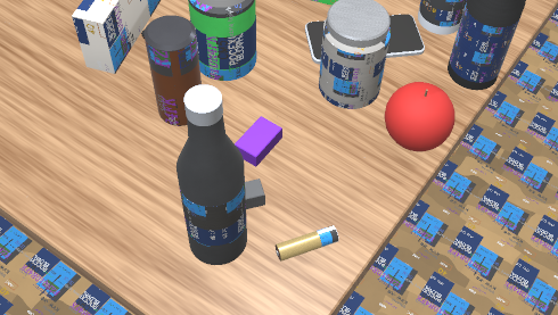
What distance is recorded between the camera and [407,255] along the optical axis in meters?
1.692

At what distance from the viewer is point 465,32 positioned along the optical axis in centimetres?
83.4

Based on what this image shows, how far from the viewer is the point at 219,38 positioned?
0.824m

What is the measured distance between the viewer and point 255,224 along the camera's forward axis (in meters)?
0.775

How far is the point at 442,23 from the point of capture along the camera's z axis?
0.931 meters

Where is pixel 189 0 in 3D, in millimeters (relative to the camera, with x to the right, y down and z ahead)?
(-100, -177, 806)

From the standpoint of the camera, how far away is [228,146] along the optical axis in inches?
24.51

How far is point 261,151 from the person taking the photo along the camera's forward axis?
0.807 metres

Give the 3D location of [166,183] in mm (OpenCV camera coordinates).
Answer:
(-123, 29, 804)

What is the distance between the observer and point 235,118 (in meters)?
0.858

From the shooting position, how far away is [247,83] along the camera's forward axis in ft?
2.923
